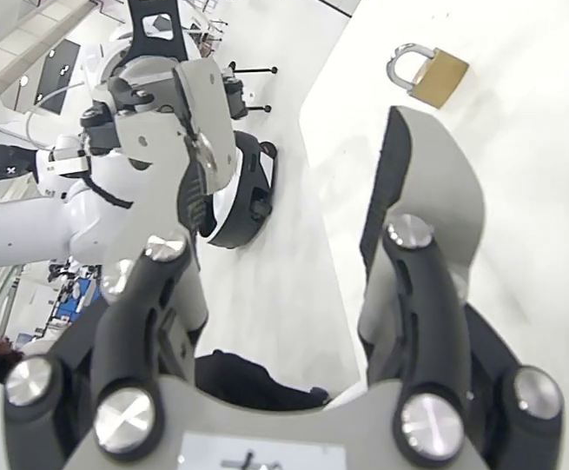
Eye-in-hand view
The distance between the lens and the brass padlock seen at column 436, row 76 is 316 mm.
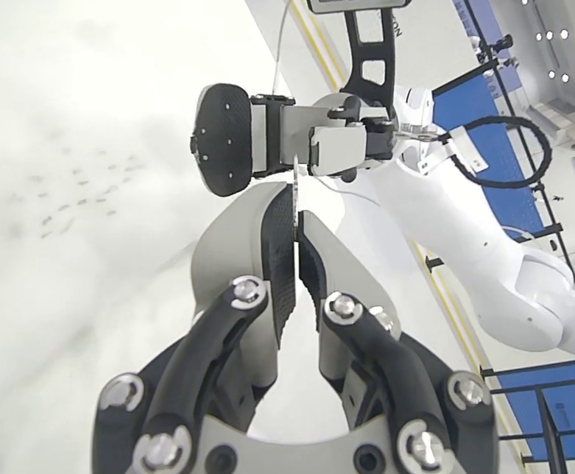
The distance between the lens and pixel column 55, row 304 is 240 mm.
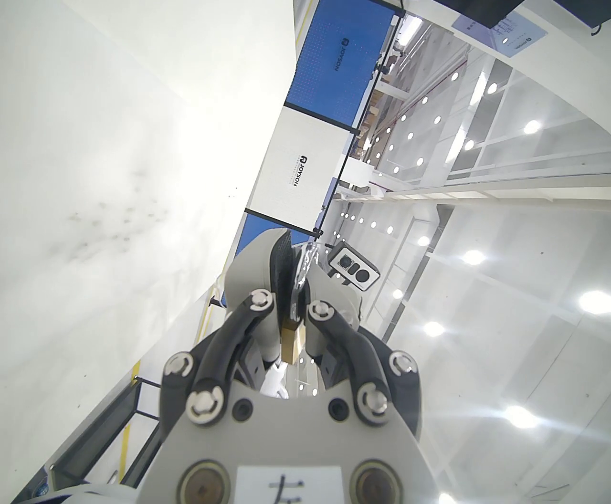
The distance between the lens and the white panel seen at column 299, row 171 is 2873 mm.
